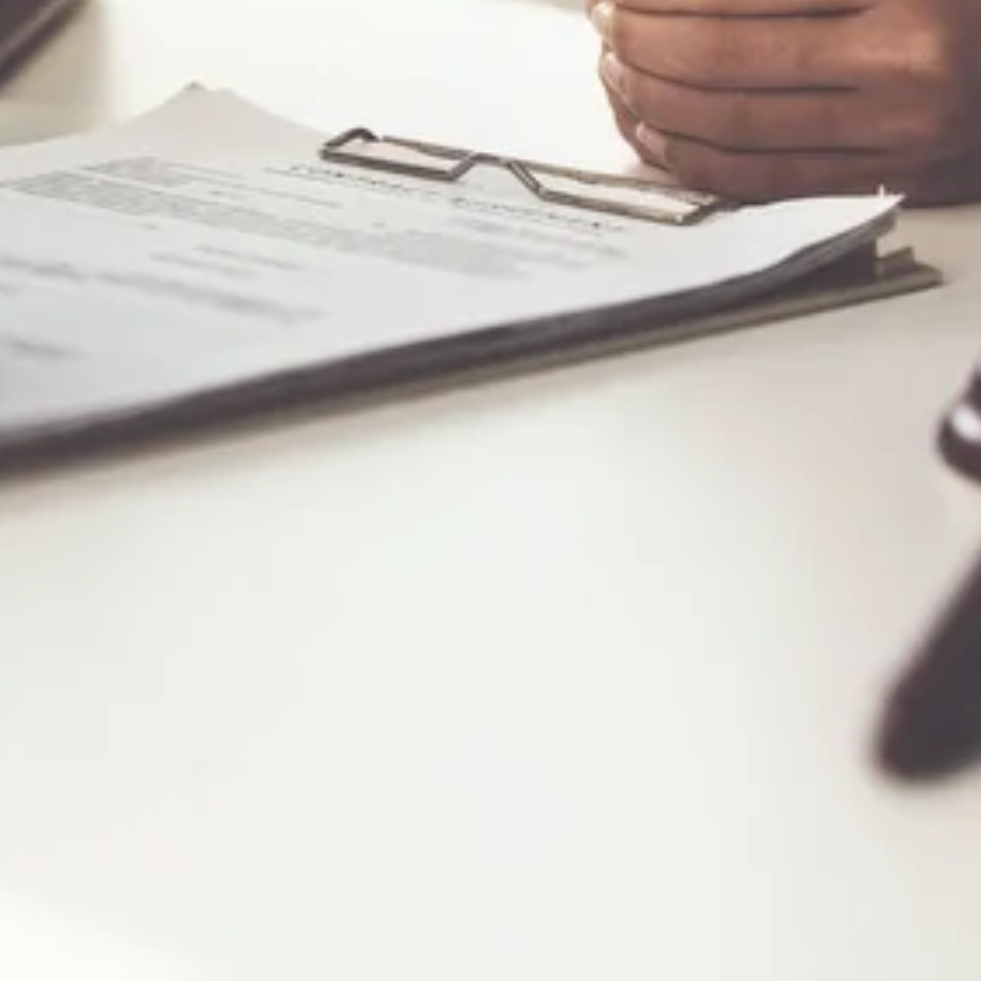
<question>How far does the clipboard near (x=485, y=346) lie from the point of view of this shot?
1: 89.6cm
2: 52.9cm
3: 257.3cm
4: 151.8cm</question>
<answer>1: 89.6cm</answer>
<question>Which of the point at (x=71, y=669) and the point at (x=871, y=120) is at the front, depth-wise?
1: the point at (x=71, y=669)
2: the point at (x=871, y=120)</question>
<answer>1: the point at (x=71, y=669)</answer>
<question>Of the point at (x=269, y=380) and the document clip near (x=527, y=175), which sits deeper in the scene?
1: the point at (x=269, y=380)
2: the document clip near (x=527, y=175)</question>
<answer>2: the document clip near (x=527, y=175)</answer>
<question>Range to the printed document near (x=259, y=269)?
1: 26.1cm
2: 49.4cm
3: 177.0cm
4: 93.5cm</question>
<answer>4: 93.5cm</answer>
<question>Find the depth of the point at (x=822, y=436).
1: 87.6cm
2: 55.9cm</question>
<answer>1: 87.6cm</answer>
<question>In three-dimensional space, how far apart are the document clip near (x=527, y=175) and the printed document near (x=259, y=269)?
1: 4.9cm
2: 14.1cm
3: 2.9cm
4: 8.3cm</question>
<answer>2: 14.1cm</answer>
